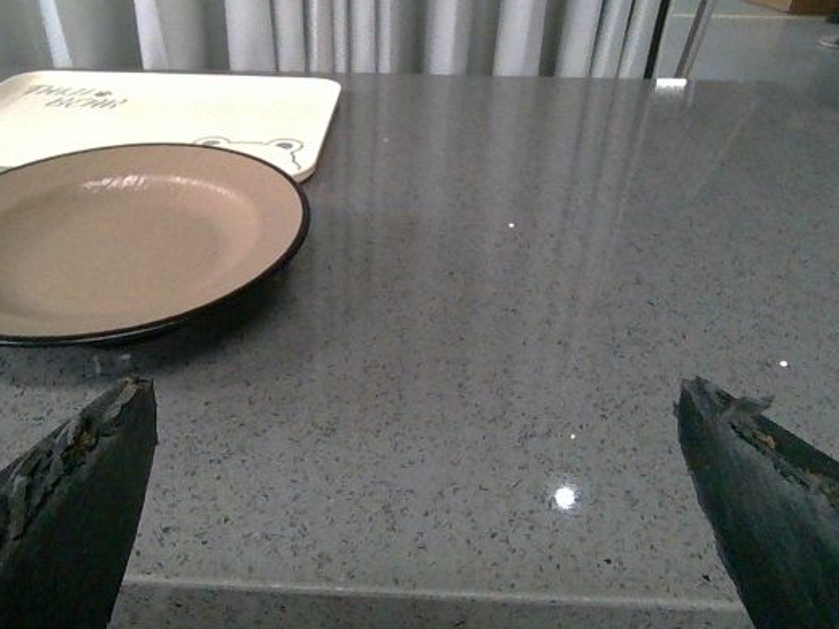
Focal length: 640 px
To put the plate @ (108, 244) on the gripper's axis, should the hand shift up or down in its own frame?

Go down.

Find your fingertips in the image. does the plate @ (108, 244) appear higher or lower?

In the image, the plate @ (108, 244) appears higher than the fingertips.

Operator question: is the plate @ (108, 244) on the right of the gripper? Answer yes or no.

No.

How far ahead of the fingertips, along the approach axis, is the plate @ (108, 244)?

Close to 0.267 meters.

